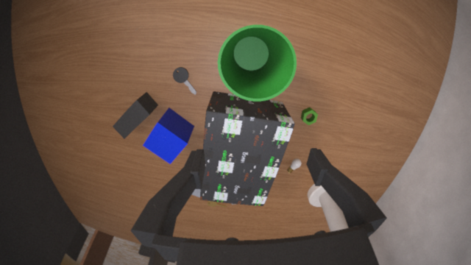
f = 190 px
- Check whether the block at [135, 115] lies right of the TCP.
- No.
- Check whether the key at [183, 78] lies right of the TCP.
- No.
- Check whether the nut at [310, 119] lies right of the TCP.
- Yes.
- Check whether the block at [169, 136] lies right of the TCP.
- No.
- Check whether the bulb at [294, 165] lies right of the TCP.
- Yes.
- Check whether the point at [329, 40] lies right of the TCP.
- Yes.
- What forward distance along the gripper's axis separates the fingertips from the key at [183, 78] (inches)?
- Approx. 7.2 in.
